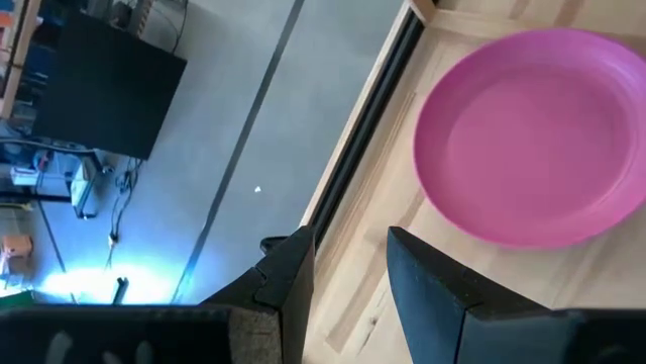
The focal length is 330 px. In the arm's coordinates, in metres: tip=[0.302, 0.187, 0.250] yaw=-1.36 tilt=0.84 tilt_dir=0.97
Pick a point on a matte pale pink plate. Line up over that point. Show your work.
Matte pale pink plate: pixel (530, 132)
Spot straight below the gripper: (504, 251)
Error right in the image ≈ 0.035 m
Error up in the image ≈ 0.108 m
Image right, in the arm's axes = (cos(yaw), sin(yaw)) = (cos(-1.36), sin(-1.36)) = (0.209, -0.978)
Image up, in the arm's axes = (-sin(yaw), cos(yaw)) = (0.978, 0.209)
Move = error right × image right + error up × image up = 0.035 × (0.209, -0.978) + 0.108 × (0.978, 0.209) = (0.113, -0.012) m
New position = tip + move = (0.302, 0.187) + (0.113, -0.012) = (0.415, 0.175) m
Length of the move = √(0.113² + (-0.012)²) = 0.114 m
Lined up before moving (within 0.02 m)? 0.114 ≥ 0.02, so no
